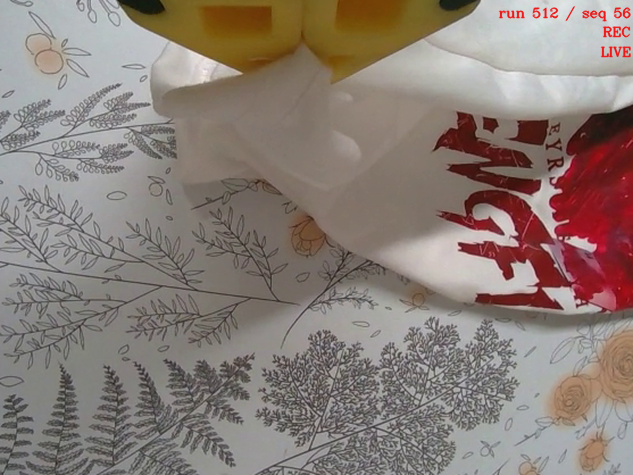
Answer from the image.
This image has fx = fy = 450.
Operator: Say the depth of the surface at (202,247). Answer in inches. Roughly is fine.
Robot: Estimated at 8 inches.
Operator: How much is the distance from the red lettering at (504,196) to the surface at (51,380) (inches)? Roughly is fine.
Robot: 9 inches
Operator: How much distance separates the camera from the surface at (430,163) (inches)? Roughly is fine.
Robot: Approximately 8 inches.
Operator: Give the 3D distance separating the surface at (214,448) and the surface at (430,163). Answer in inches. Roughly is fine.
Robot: 7 inches
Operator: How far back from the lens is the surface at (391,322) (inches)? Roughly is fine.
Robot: It's about 9 inches away.
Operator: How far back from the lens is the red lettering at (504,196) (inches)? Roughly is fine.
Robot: It's 9 inches away.
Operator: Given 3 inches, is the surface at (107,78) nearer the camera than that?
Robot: no
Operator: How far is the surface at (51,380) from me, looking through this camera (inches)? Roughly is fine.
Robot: Somewhere near 7 inches.
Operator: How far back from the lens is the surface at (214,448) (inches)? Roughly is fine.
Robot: That's 8 inches.
